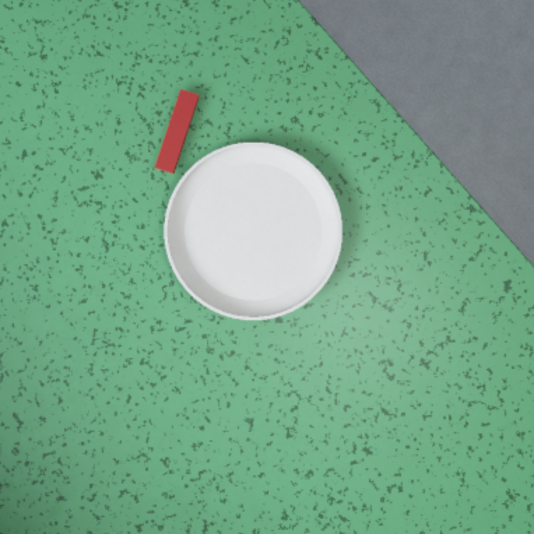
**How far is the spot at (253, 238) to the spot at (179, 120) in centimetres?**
15.5

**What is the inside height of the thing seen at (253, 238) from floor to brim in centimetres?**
1.7

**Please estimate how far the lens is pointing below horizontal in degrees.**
90

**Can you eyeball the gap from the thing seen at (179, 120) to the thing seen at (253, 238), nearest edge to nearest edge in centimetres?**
1.3

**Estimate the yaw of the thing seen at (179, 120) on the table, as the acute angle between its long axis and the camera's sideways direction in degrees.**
72

